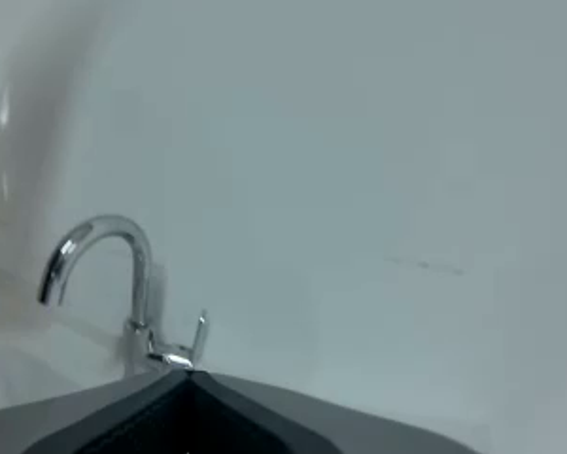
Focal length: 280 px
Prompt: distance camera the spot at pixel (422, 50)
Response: Around 0.32 metres

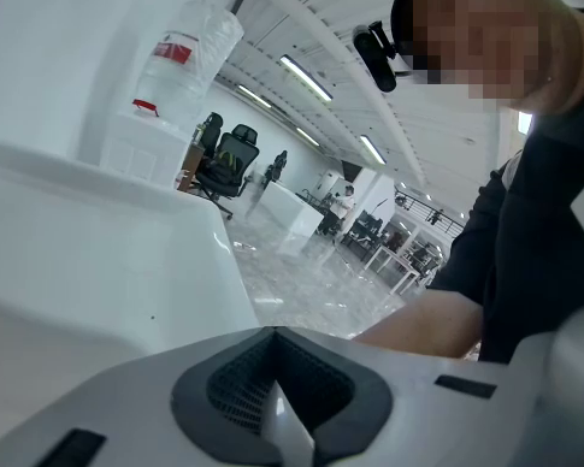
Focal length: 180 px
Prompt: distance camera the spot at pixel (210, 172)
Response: Around 1.96 metres

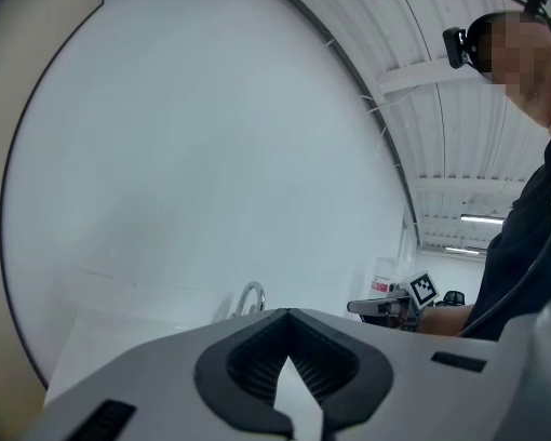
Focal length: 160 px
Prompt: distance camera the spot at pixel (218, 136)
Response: Around 0.55 metres

